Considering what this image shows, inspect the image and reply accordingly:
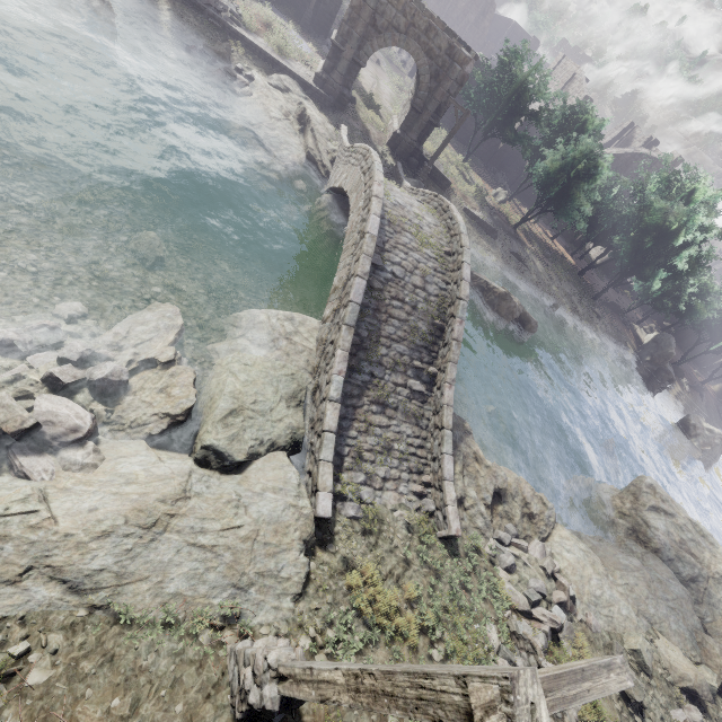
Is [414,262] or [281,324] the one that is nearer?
[281,324]

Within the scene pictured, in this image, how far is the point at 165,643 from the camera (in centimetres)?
513

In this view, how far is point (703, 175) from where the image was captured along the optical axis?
32156mm

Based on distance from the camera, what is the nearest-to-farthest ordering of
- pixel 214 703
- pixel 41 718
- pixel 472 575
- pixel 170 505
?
1. pixel 41 718
2. pixel 214 703
3. pixel 170 505
4. pixel 472 575

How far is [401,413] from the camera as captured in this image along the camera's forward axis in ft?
35.1

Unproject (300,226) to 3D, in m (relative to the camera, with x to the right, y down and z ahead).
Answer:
(-2.81, -6.27, 16.78)

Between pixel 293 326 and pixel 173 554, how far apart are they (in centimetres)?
667

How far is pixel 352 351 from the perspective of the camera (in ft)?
34.0

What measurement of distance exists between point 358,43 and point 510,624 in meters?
26.7

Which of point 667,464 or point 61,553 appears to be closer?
point 61,553

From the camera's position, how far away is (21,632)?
4574mm

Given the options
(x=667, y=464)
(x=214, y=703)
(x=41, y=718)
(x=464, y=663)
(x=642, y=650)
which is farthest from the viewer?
(x=667, y=464)

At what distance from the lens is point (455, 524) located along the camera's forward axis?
9.23 meters

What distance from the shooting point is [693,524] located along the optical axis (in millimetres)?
16469

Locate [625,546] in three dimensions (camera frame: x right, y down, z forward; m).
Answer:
(11.20, 7.86, 15.28)

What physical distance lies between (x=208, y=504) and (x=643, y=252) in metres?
42.2

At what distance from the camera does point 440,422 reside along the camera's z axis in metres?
10.8

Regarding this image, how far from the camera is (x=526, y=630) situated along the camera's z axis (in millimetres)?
8680

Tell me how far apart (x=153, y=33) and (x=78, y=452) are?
20.3 metres

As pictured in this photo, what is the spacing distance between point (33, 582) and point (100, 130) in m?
14.9

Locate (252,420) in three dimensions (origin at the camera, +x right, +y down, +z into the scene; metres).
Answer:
(-2.47, 1.35, 8.20)

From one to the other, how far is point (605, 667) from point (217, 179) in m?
17.8

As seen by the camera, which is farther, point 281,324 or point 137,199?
point 137,199
